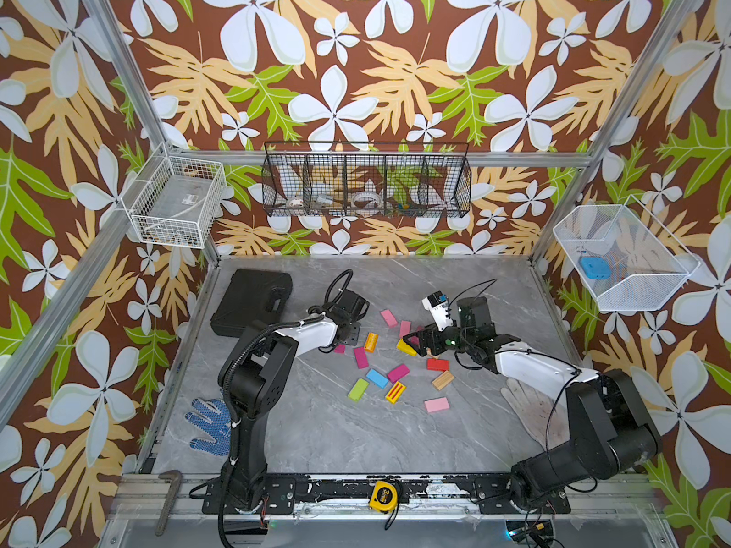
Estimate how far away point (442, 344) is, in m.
0.805
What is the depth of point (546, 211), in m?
1.113
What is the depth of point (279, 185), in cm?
103.3
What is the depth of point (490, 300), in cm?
111.4
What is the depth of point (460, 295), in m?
0.818
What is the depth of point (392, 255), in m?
1.269
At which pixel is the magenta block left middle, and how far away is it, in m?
(360, 355), 0.982 m
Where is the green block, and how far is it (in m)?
(355, 393), 0.902 m
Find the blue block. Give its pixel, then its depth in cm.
(379, 380), 92.2 cm
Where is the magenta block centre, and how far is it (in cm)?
(399, 372), 94.9 cm
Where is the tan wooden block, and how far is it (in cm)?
(445, 377), 92.8 cm
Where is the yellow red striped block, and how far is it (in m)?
(396, 391), 0.900 m
